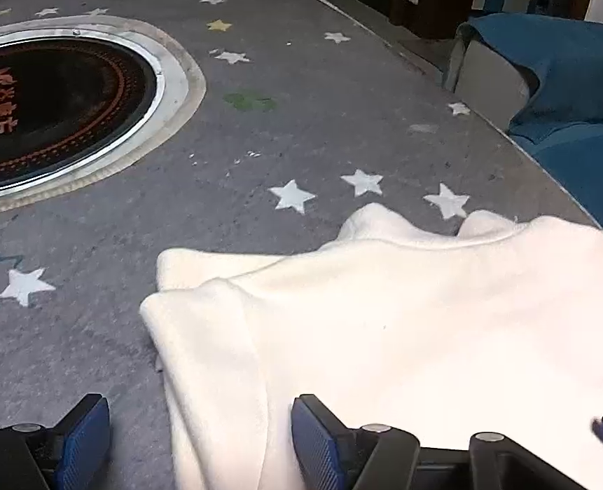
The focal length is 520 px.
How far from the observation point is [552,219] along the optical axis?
0.847 ft

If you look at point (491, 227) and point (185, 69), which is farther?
point (185, 69)

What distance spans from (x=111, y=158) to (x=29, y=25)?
0.273m

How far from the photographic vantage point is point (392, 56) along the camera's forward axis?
1.458 ft

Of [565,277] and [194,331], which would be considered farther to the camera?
[565,277]

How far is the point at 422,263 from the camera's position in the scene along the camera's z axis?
222mm

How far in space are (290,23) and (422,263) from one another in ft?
1.106

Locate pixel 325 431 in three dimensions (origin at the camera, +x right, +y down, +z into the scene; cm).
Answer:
(0.7, 4.5, 12.3)

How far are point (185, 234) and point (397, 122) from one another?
7.24 inches

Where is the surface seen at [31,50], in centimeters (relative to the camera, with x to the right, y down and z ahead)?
(-23.2, -18.0, 39.6)

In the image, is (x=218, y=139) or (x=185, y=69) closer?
(x=218, y=139)

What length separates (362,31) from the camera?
1.580 feet

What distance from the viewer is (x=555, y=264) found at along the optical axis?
237 mm

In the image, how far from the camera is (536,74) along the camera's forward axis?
0.975m

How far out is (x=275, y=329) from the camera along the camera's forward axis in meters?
0.188

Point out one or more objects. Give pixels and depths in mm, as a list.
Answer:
- round black induction plate [10, 124]: 309 mm
- cream garment [430, 341]: 193 mm

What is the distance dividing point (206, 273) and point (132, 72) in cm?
23.5

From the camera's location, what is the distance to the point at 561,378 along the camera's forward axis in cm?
18.8
